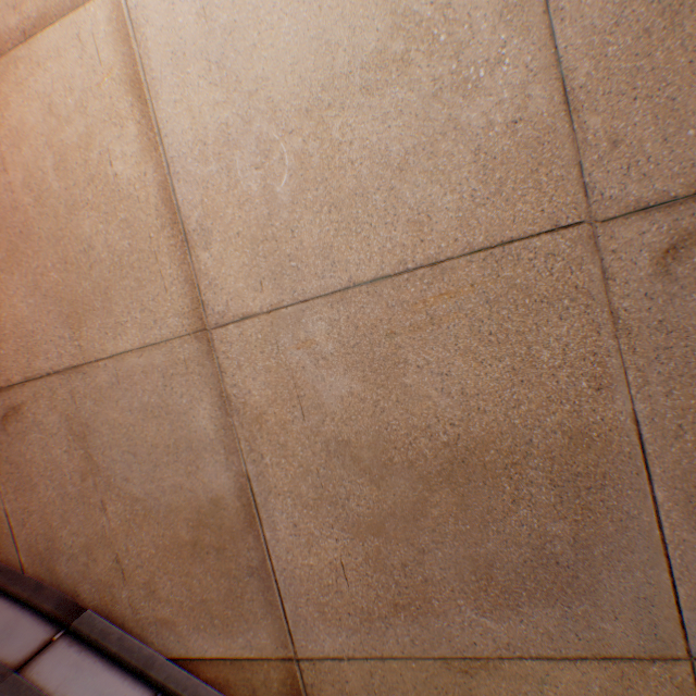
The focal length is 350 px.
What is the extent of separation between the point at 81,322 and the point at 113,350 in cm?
23

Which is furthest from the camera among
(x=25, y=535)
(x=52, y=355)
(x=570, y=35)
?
(x=25, y=535)

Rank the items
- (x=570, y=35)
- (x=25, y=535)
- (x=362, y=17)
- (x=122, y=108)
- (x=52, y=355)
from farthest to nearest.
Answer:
(x=25, y=535) → (x=52, y=355) → (x=122, y=108) → (x=362, y=17) → (x=570, y=35)

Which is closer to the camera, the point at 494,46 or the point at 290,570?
the point at 494,46

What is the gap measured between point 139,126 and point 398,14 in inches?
44.5

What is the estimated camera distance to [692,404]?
1.12 meters

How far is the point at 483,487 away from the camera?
4.26ft

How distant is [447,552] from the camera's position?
1.35 meters

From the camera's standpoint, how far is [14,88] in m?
1.64

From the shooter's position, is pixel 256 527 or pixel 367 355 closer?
pixel 367 355

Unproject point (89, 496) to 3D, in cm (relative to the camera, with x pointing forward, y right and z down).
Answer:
(176, -131, 75)

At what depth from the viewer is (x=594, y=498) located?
3.98 feet

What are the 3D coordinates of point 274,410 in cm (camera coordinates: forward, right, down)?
(147, -31, 26)

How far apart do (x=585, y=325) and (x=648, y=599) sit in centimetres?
97

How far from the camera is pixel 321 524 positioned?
1.47 meters

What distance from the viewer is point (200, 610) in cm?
166

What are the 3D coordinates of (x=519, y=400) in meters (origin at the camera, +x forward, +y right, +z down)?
(1.24, 0.61, 0.19)

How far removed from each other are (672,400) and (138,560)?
2348mm

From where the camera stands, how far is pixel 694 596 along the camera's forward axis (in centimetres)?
117

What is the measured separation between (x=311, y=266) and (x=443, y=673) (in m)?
1.72

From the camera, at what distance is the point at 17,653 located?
150 centimetres

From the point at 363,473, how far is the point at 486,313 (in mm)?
780

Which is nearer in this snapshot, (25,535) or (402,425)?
(402,425)
